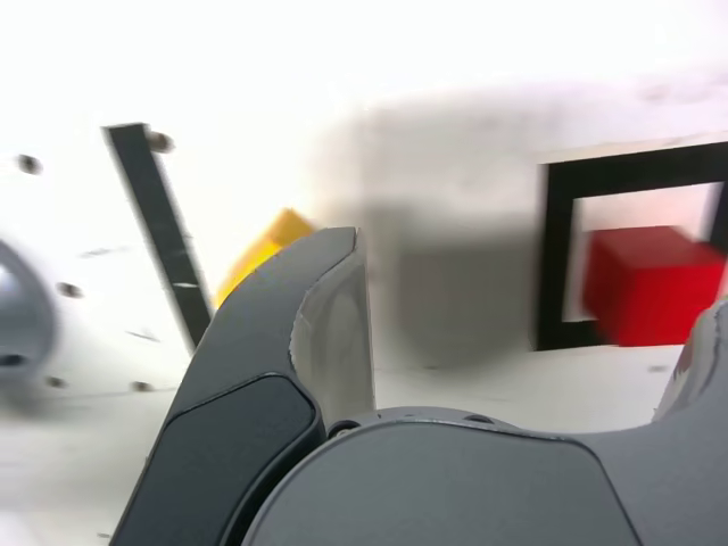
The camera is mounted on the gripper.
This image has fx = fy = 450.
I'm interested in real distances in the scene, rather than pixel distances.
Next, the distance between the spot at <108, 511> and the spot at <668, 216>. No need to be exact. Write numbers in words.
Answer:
Forty centimetres
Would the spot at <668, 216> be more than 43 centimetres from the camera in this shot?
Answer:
No
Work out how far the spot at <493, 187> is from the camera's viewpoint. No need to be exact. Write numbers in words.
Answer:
Twenty centimetres
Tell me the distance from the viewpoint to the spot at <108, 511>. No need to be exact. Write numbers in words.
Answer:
Thirty-two centimetres
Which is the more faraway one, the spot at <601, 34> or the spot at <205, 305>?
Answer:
The spot at <205, 305>
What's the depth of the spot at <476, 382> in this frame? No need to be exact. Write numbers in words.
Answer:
Twenty-six centimetres
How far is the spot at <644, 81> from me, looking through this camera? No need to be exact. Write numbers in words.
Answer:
Eighteen centimetres
